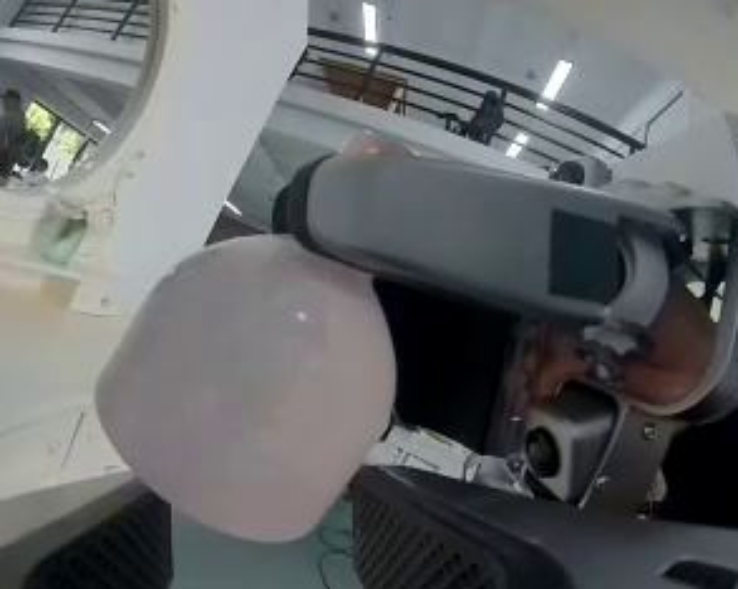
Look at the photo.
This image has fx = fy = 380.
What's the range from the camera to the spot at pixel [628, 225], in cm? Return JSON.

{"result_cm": 9.0}

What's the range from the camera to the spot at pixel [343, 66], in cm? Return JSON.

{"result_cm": 345.9}

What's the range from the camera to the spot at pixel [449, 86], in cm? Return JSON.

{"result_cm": 363.2}

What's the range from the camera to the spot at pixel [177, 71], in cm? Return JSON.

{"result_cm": 76.5}

